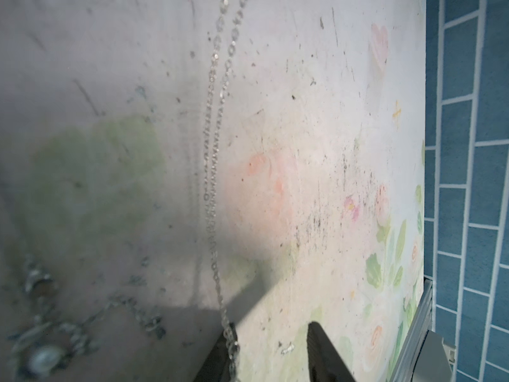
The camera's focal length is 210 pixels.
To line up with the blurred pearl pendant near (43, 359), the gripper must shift left.
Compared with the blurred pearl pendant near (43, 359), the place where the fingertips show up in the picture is higher.
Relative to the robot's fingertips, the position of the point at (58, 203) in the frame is higher.
